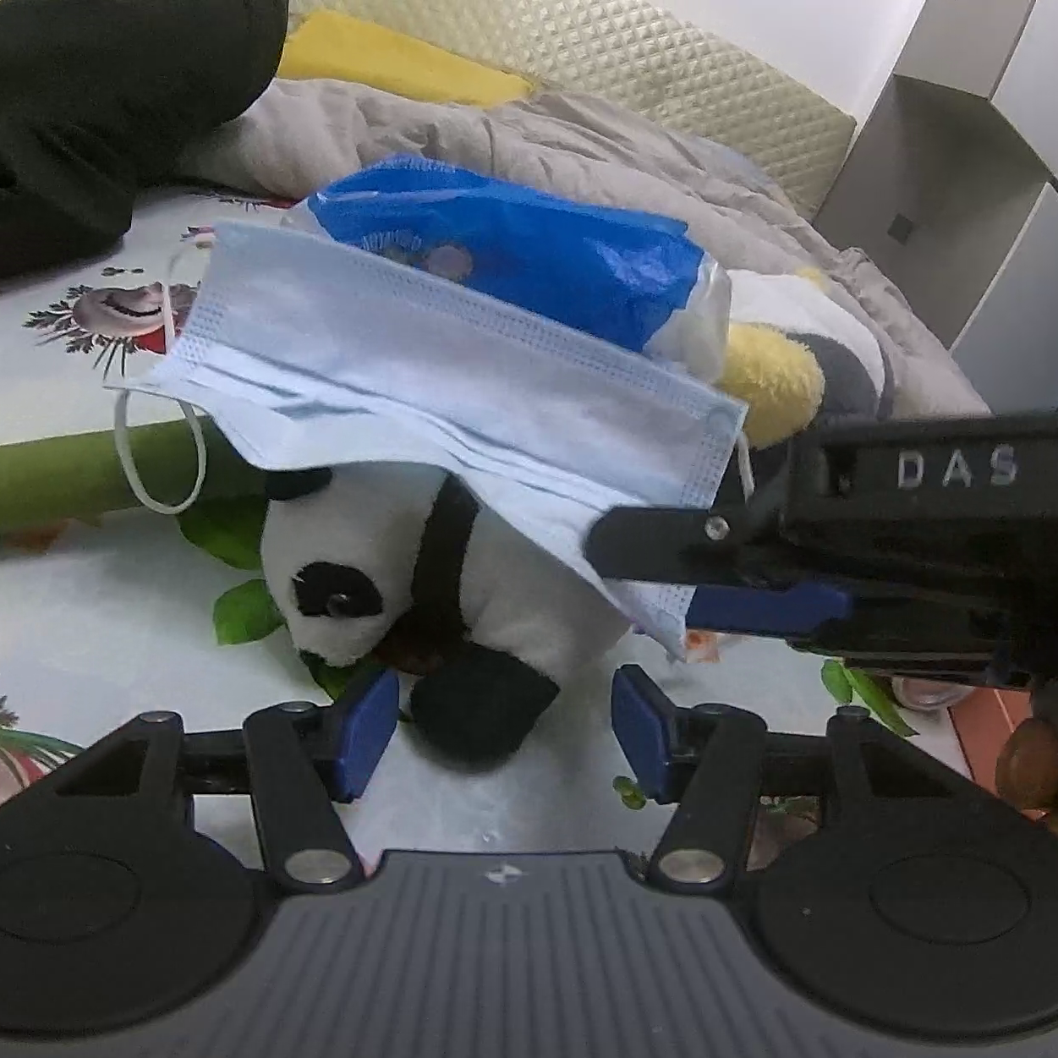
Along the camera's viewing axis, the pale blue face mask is 0.179 m out.
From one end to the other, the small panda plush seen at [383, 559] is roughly 0.095 m.
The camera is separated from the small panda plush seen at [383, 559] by 0.160 m.
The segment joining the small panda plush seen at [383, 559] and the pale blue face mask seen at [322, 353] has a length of 0.068 m.
